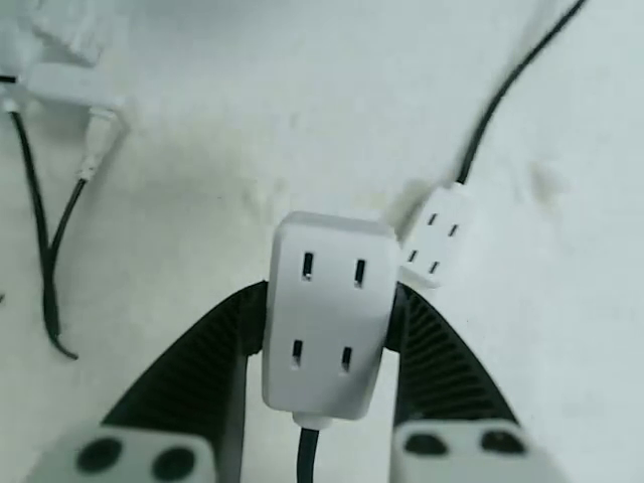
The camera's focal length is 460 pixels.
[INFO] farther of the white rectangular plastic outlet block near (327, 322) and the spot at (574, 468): spot at (574, 468)
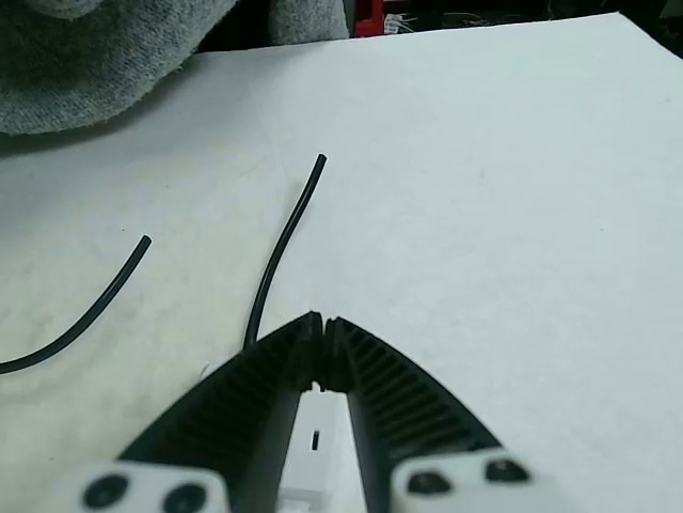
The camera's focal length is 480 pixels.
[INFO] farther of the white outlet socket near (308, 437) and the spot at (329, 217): spot at (329, 217)
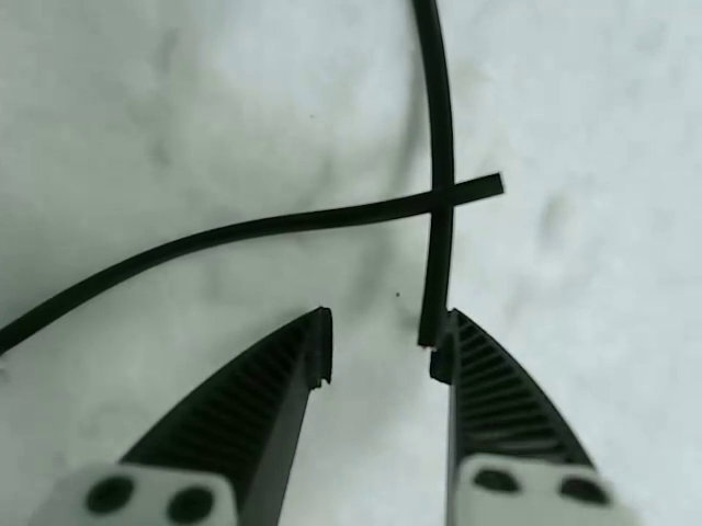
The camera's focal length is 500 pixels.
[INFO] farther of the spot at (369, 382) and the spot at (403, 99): spot at (369, 382)
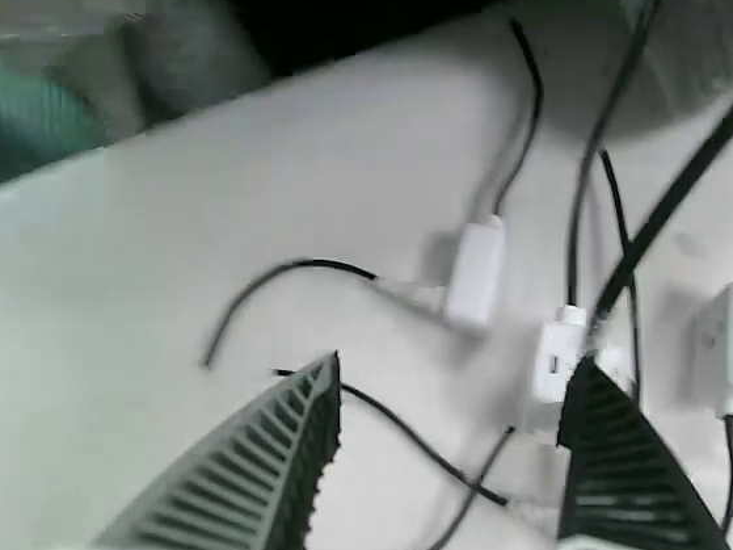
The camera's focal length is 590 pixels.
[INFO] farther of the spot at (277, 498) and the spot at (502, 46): spot at (502, 46)
